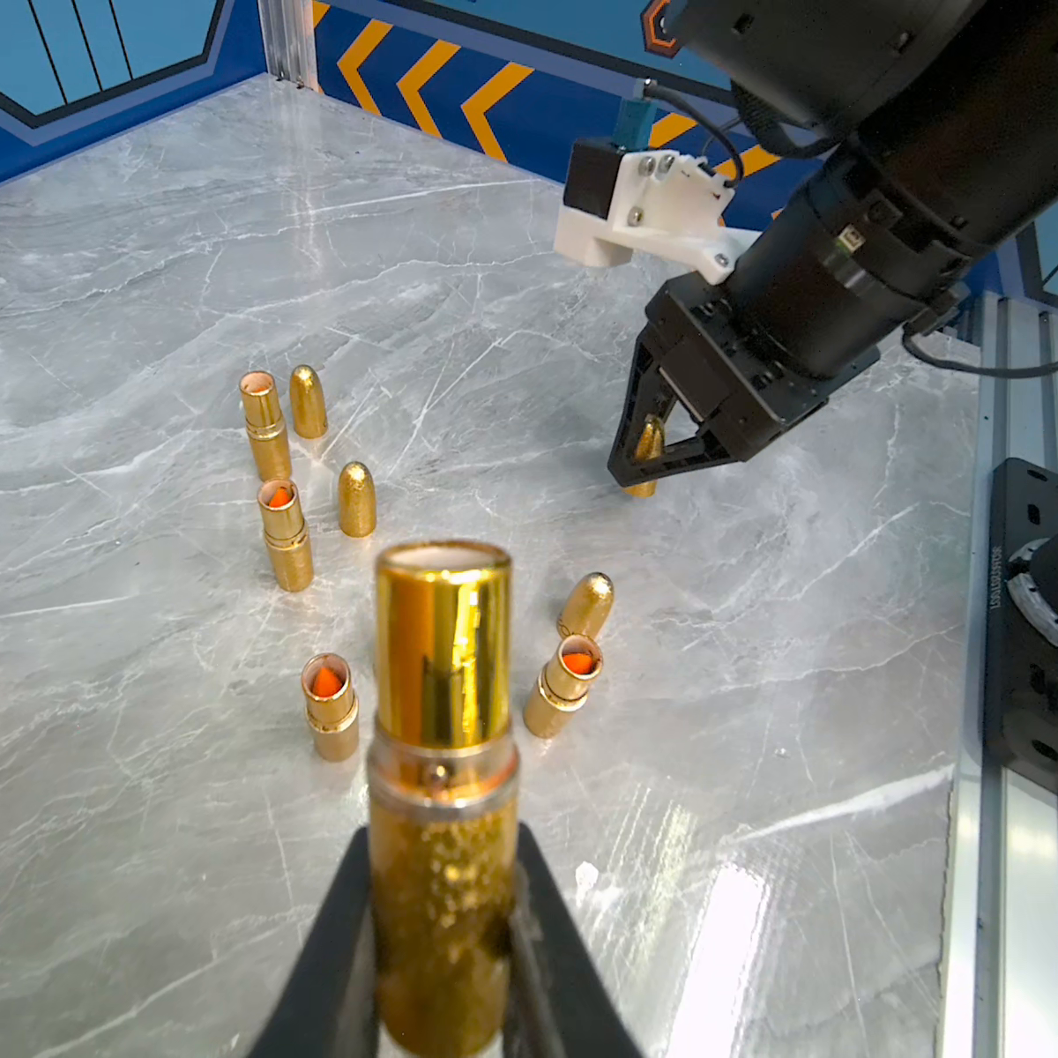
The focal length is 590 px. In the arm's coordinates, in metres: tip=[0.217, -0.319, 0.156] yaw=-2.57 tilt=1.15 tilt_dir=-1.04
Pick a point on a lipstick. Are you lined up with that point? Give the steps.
Lipstick: at (441, 695)
Spot straight below the gripper: (445, 852)
Gap right in the picture ~ -0.004 m
Gap up in the picture ~ 0.006 m
Picture right, in the arm's axes = (cos(yaw), sin(yaw)) = (cos(-2.57), sin(-2.57)) = (-0.841, -0.541)
Picture up, in the arm's axes = (-sin(yaw), cos(yaw)) = (0.541, -0.841)
Move = gap right * picture right + gap up * picture up = -0.004 * (-0.841, -0.541) + 0.006 * (0.541, -0.841) = (0.007, -0.003) m
Goal = tip + move = (0.217, -0.319) + (0.007, -0.003) = (0.224, -0.322) m
Length of the move = sqrt(0.007**2 + (-0.003)**2) = 0.008 m
Lined up (within 0.02 m)? 0.008 < 0.02, so yes
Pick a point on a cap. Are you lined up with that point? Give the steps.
Cap: at (650, 441)
Spot straight below the gripper: (445, 852)
Gap right in the picture ~ 0.108 m
Gap up in the picture ~ 0.190 m
Picture right, in the arm's axes = (cos(yaw), sin(yaw)) = (cos(-2.57), sin(-2.57)) = (-0.841, -0.541)
Picture up, in the arm's axes = (-sin(yaw), cos(yaw)) = (0.541, -0.841)
Move = gap right * picture right + gap up * picture up = 0.108 * (-0.841, -0.541) + 0.190 * (0.541, -0.841) = (0.012, -0.218) m
Goal = tip + move = (0.217, -0.319) + (0.012, -0.218) = (0.229, -0.537) m
Length of the move = sqrt(0.012**2 + (-0.218)**2) = 0.218 m
Lined up (within 0.02 m)? 0.218 >= 0.02, so no
